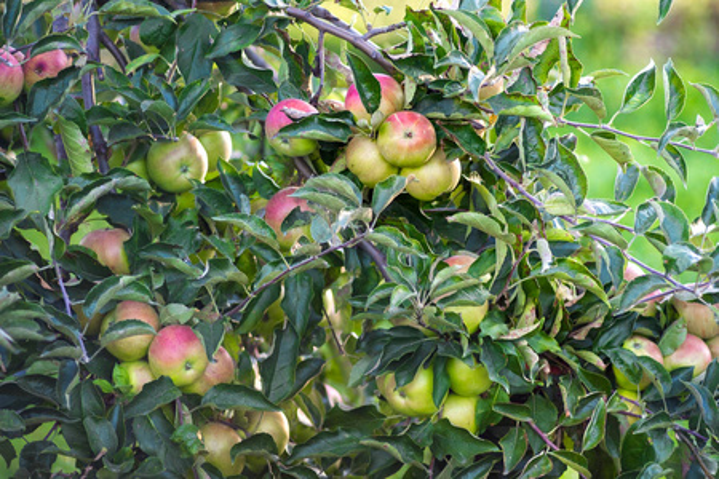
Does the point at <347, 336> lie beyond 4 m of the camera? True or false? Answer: false
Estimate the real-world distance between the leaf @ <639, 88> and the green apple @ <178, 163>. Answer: 0.54 m
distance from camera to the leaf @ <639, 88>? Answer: 1.52 m
